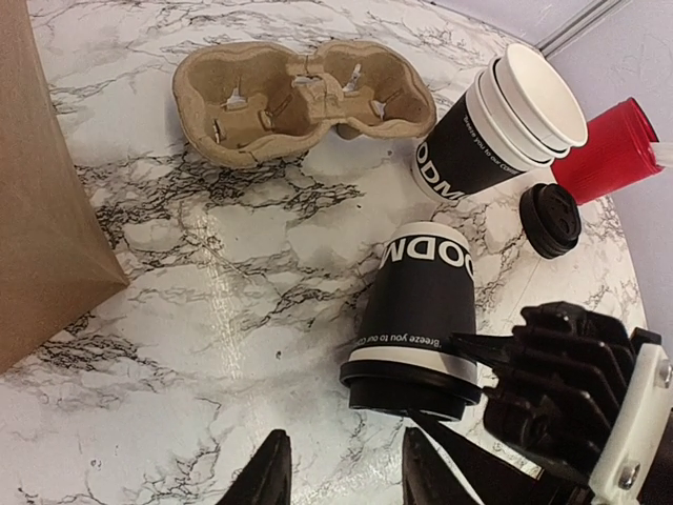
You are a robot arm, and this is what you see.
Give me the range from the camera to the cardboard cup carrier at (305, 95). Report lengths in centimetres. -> Roughly 23.9cm.
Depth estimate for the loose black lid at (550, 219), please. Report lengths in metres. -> Roughly 0.346m.
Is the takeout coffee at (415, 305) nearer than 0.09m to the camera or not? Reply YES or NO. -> NO
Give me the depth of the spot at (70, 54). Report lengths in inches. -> Close to 8.1in.
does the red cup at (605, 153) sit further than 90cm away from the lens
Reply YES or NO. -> NO
